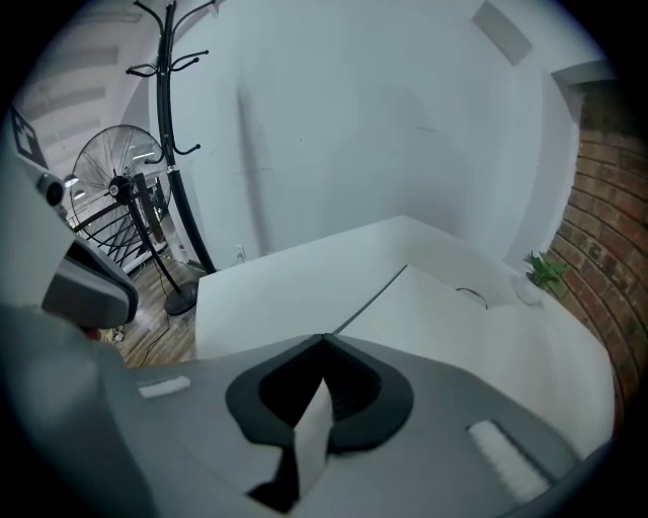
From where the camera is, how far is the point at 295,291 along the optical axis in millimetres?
215

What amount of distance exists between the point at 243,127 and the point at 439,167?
0.864 metres

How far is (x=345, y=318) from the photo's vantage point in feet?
0.580

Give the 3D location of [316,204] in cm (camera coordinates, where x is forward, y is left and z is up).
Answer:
(66.4, 3.4, 24.3)

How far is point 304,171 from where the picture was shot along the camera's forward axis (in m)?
0.598

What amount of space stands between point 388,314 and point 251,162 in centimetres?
84.0

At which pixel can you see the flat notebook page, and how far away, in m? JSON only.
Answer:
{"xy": [456, 324], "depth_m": 0.151}

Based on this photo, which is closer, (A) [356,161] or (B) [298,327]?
(B) [298,327]

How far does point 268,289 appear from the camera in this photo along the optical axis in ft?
0.715

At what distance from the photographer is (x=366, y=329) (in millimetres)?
161

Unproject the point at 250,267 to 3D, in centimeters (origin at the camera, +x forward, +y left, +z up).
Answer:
(26.3, 13.3, -1.5)

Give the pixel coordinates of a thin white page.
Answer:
(315, 435)

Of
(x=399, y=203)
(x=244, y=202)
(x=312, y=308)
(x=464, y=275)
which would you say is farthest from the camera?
(x=244, y=202)

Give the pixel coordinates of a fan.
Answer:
(122, 183)

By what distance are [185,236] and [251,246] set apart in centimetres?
97.8

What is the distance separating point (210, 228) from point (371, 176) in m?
1.167

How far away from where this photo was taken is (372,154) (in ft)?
1.588

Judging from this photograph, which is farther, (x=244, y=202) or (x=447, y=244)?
(x=244, y=202)

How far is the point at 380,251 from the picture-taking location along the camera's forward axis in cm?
30.0

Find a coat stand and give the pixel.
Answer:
[172, 152]

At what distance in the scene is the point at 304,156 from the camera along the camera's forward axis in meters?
0.562
